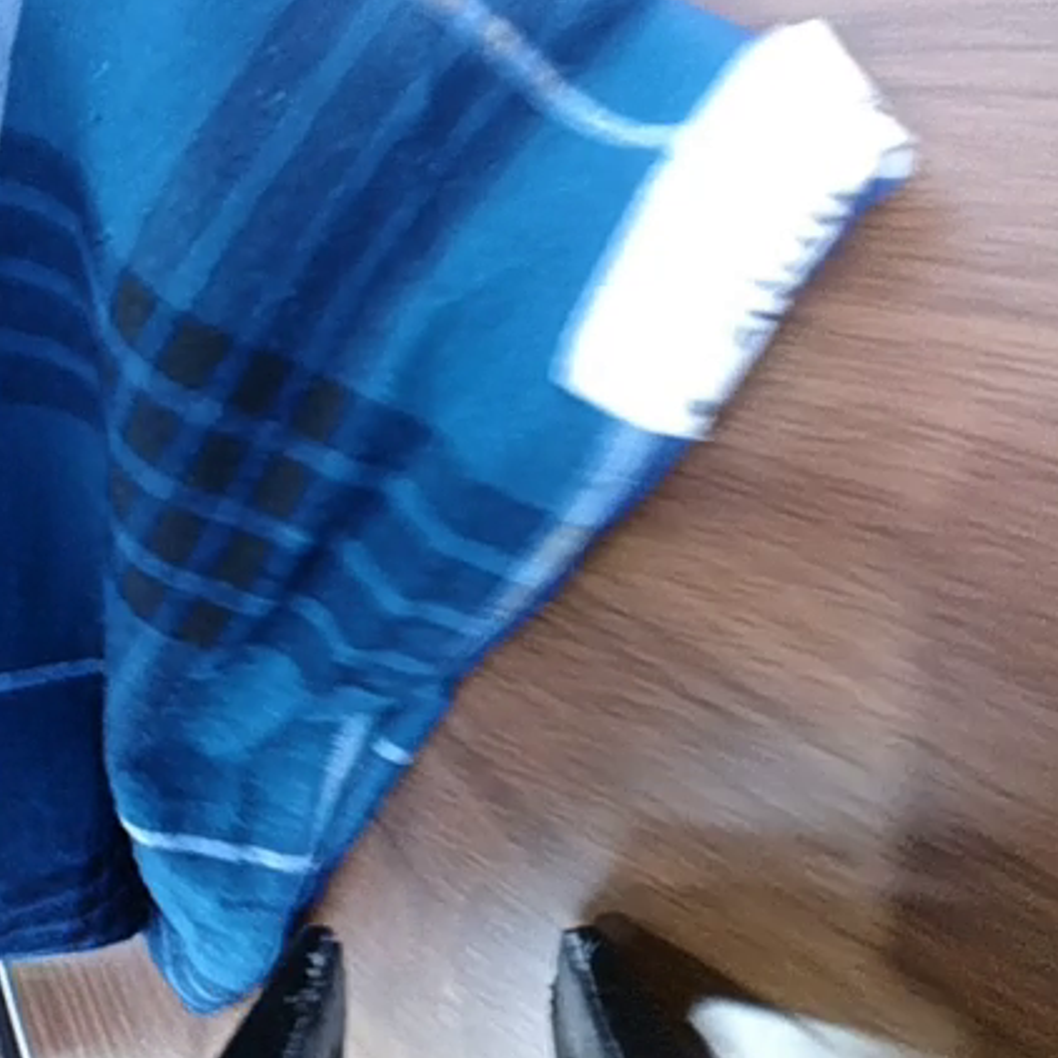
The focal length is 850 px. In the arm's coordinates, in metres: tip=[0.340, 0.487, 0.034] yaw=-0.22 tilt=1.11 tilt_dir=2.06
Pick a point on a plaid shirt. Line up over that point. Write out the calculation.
Plaid shirt: at (154, 339)
Spot straight below the gripper: (540, 955)
Error right in the image ≈ -0.001 m
Error up in the image ≈ 0.072 m
Image right, in the arm's axes = (cos(yaw), sin(yaw)) = (cos(-0.22), sin(-0.22)) = (0.976, -0.218)
Image up, in the arm's axes = (-sin(yaw), cos(yaw)) = (0.218, 0.976)
Move = error right × image right + error up × image up = -0.001 × (0.976, -0.218) + 0.072 × (0.218, 0.976) = (0.015, 0.070) m
Target = tip + move = (0.340, 0.487) + (0.015, 0.070) = (0.355, 0.557) m
Distance to move = √(0.015² + 0.070²) = 0.072 m
Lined up already (within 0.02 m)? 0.072 ≥ 0.02, so no
